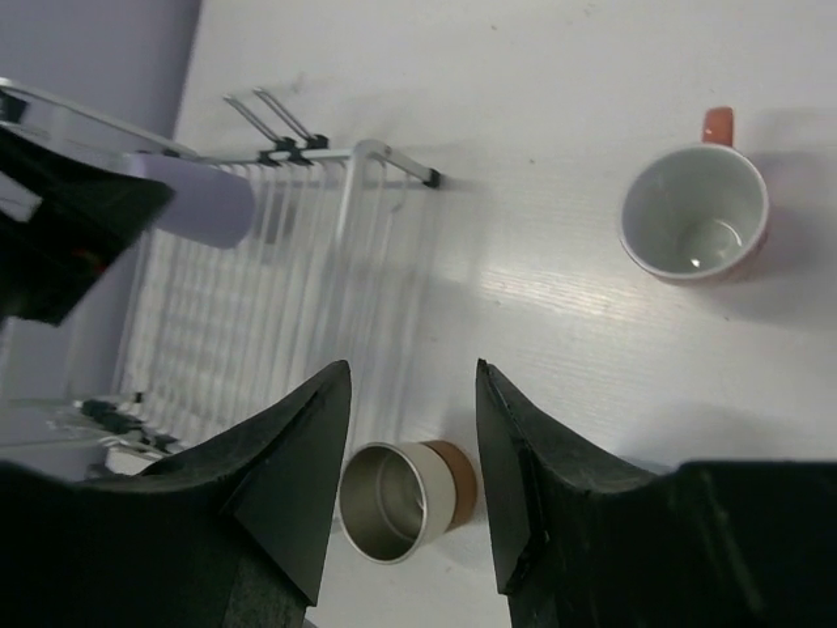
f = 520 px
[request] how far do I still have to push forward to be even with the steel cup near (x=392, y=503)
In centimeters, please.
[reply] 5.6 centimeters
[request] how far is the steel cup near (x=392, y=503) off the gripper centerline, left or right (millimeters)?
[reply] 23 millimeters left
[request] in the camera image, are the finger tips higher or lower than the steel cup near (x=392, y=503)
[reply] higher
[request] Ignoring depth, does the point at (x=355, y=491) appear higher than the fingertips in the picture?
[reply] no
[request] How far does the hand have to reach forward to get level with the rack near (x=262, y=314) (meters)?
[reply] 0.270 meters
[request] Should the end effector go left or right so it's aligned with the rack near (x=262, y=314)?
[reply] left
